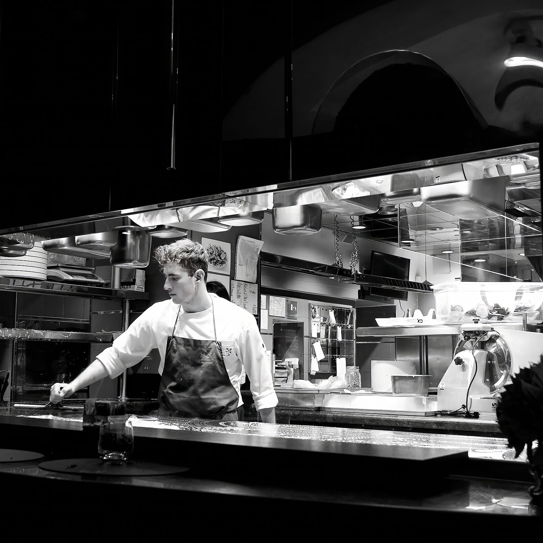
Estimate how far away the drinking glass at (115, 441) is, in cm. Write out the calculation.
Edges: (115, 415), (115, 460)
Physical span ≈ 11.0 cm
Span in pixels = 460 - 415 = 45 px
Focal length ≈ 770 px
Distance = focal length * physical span / span in pixels = 770 * 11.0 / 45 = 188.2 cm
